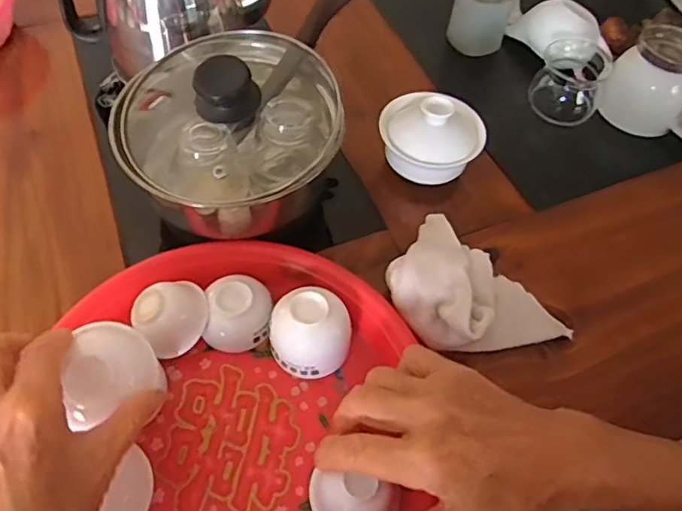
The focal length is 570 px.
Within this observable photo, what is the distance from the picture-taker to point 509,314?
0.41 meters

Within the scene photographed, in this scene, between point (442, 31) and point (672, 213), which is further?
point (442, 31)

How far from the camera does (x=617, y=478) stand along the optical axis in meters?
0.29

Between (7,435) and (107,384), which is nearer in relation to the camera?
(7,435)

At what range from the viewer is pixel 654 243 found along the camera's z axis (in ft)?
1.58

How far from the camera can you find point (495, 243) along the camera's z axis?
0.46 metres

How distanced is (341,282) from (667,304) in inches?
10.20

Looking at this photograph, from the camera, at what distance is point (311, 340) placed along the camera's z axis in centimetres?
36.7

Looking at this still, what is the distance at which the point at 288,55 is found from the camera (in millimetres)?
421

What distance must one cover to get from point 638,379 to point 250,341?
0.27 metres

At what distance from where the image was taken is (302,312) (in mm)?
368

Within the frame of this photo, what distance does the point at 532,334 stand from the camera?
16.17 inches

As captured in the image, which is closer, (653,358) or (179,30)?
(653,358)

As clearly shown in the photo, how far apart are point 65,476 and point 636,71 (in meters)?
0.54

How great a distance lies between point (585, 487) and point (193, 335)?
243 mm

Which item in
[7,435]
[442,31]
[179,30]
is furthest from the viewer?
[442,31]

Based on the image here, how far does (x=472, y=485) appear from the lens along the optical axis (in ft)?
0.94

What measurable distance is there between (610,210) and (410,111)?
0.638 feet

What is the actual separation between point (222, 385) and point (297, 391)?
0.164 ft

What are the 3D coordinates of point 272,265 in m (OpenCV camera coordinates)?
(-0.049, 0.006, 0.409)

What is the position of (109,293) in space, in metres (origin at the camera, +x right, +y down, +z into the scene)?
(-0.157, 0.025, 0.385)

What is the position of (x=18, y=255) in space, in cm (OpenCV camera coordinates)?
(-24.7, -0.1, 43.0)

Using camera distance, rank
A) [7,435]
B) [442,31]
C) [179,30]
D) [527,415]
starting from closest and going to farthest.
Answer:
[7,435] < [527,415] < [179,30] < [442,31]
